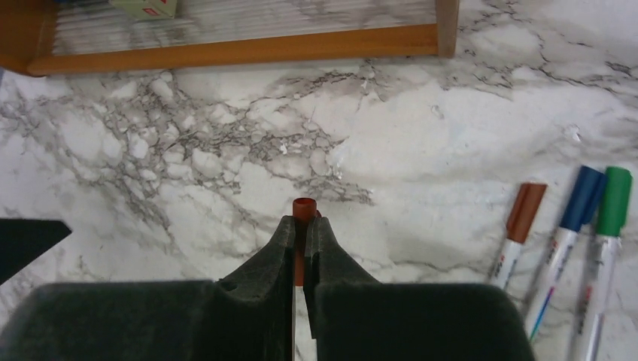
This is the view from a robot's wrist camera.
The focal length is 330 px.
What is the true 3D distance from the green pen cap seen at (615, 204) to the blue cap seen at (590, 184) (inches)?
0.7

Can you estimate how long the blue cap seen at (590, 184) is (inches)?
1.5

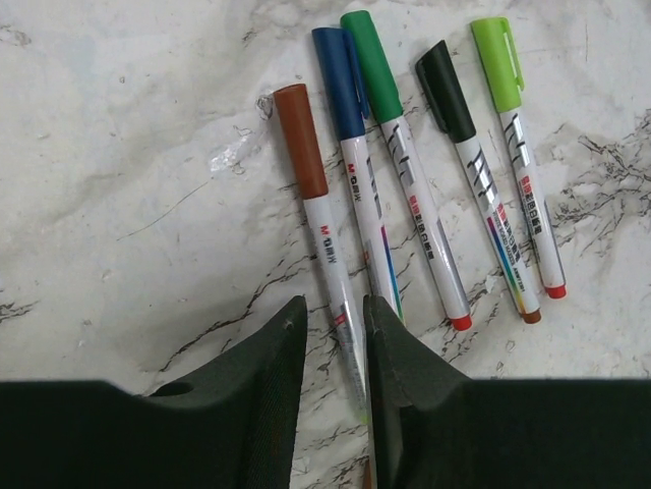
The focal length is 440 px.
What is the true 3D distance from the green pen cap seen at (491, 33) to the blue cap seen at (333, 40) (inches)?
3.0

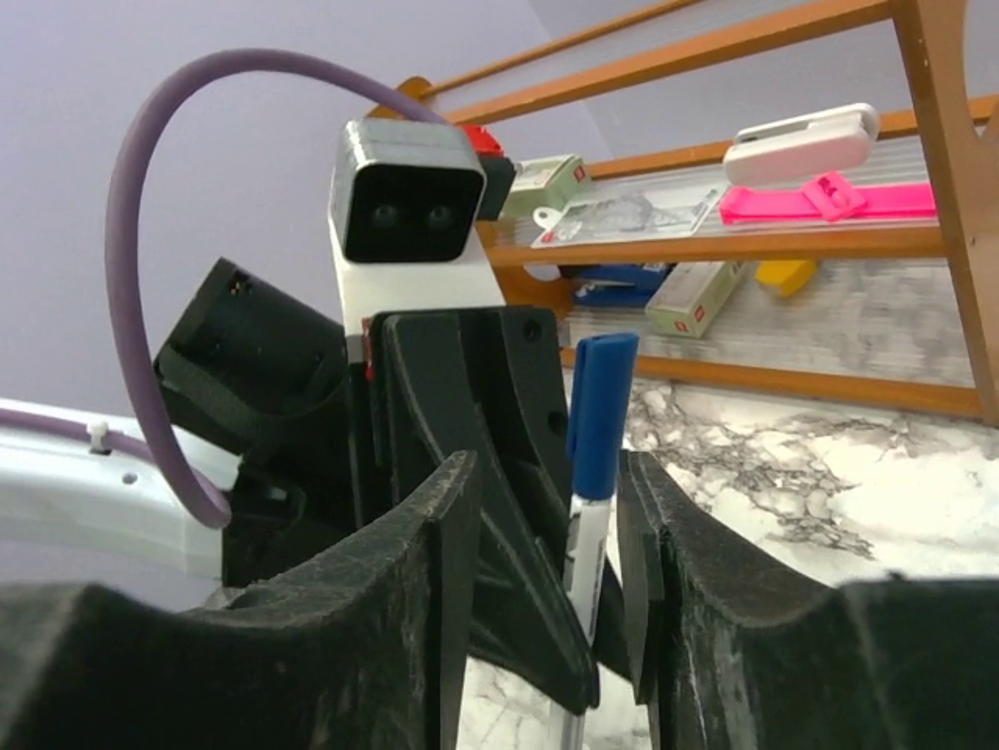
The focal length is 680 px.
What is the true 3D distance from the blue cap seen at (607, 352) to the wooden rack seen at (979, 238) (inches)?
11.9

